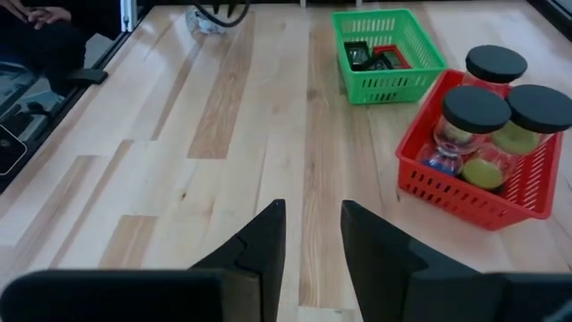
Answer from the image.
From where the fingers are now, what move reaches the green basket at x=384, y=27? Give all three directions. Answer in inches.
The green basket at x=384, y=27 is 5.3 in right, 3.7 in up and 14.8 in forward.
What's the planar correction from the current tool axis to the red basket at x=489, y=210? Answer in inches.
To center the red basket at x=489, y=210 on the tool axis, the gripper moves 6.1 in right and 2.5 in down.
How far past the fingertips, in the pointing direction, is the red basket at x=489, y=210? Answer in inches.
It's 4.4 in.
